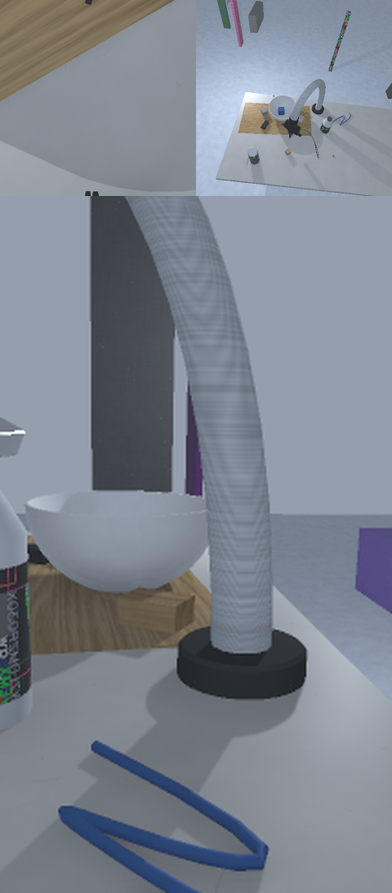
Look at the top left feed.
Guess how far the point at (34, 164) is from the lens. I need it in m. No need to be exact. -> 0.18 metres
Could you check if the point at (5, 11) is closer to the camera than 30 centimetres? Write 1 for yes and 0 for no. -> 1
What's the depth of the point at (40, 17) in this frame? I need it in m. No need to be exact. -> 0.14 metres
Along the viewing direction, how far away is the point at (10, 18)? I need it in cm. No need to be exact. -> 13 centimetres
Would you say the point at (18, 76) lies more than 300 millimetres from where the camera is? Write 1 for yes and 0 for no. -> 0
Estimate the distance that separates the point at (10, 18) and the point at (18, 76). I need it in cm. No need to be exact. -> 3 centimetres
